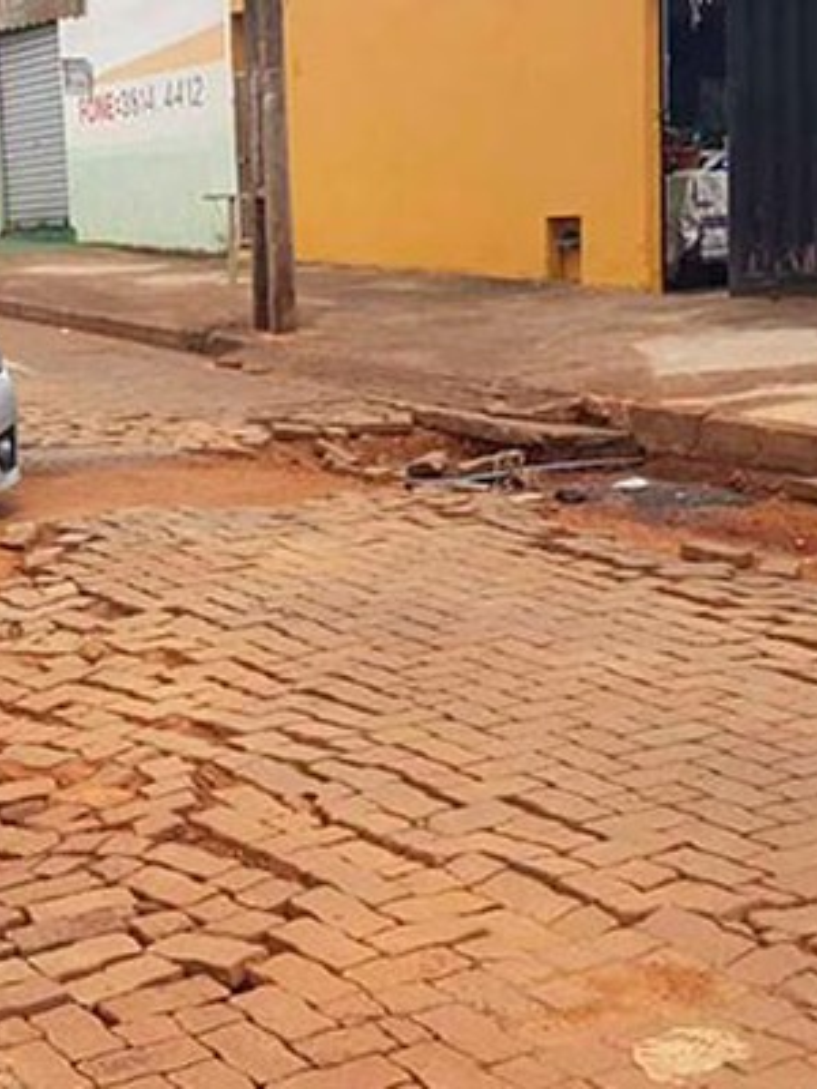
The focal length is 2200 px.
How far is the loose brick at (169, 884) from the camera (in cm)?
498.8
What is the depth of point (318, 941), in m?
4.60
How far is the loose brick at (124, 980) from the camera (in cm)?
450.4
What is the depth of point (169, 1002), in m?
4.41
